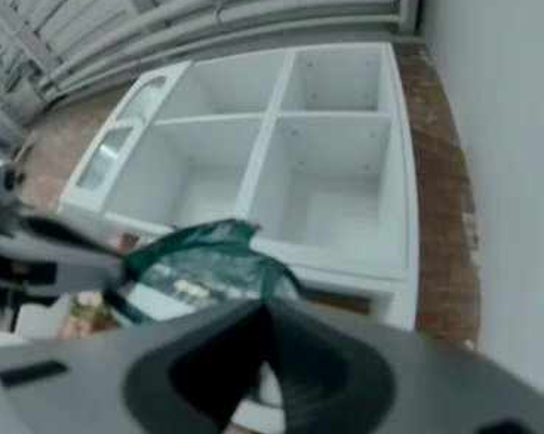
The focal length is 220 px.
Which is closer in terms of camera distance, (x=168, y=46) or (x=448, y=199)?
(x=448, y=199)

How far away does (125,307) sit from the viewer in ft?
0.496

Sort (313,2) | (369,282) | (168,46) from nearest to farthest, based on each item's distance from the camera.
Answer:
(369,282) → (313,2) → (168,46)

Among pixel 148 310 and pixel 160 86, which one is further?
pixel 160 86

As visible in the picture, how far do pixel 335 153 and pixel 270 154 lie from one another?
0.627 feet

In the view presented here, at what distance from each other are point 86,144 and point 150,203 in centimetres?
127.2

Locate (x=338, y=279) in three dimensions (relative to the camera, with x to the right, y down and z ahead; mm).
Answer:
(99, 94, 327)

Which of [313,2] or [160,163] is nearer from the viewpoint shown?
[160,163]

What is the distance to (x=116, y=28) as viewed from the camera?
1069 millimetres

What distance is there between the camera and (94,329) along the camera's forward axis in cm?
66.9

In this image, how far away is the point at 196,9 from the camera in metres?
1.183

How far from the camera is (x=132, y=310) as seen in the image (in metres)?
0.149

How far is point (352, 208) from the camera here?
602 millimetres

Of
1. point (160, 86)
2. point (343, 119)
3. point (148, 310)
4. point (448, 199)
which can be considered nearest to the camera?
point (148, 310)

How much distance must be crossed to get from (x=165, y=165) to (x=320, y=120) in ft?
1.703

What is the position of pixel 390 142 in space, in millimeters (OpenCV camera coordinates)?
(251, -151, 424)

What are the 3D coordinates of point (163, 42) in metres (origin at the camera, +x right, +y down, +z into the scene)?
(-0.744, -1.187, 1.161)

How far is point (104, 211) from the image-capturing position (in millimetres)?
508

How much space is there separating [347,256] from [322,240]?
260 millimetres

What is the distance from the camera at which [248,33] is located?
104.8 centimetres

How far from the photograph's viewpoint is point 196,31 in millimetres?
1134

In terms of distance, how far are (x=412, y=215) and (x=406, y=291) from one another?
0.119 meters

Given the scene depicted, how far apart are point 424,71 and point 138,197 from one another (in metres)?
1.305
